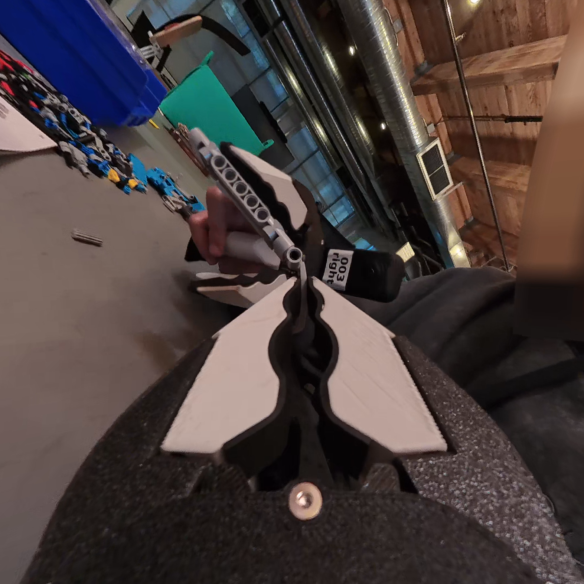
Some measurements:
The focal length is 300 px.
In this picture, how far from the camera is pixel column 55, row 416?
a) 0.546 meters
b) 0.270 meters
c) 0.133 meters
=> c) 0.133 meters
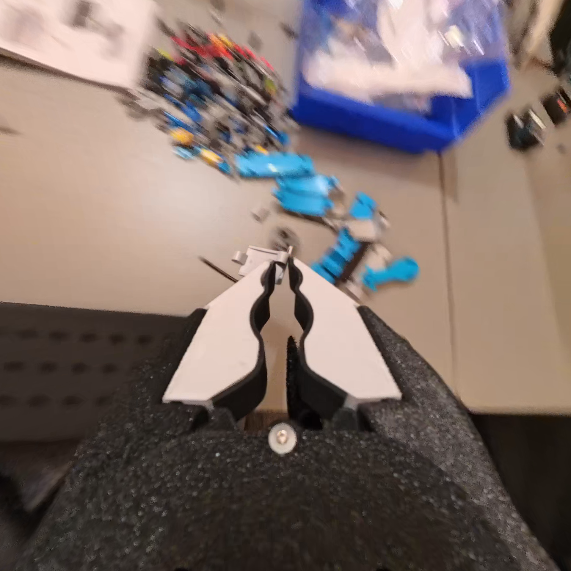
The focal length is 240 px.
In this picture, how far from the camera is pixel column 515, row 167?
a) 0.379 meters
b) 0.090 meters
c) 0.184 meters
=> a) 0.379 meters
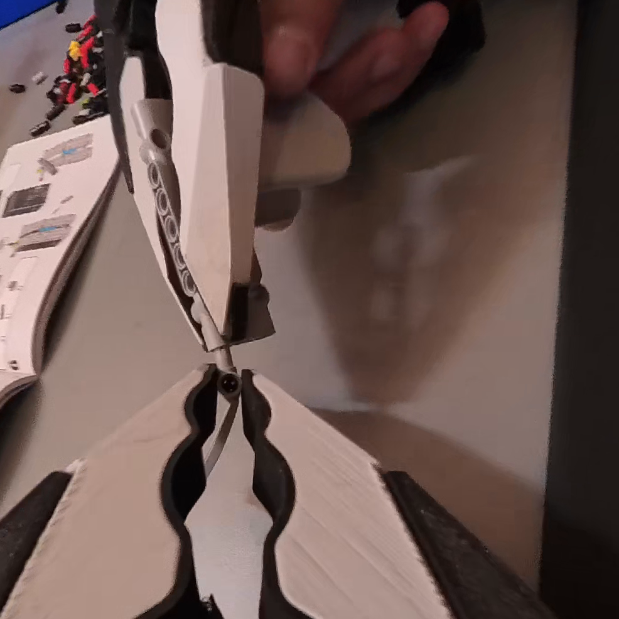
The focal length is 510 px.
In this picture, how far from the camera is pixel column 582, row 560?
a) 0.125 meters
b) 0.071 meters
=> a) 0.125 meters
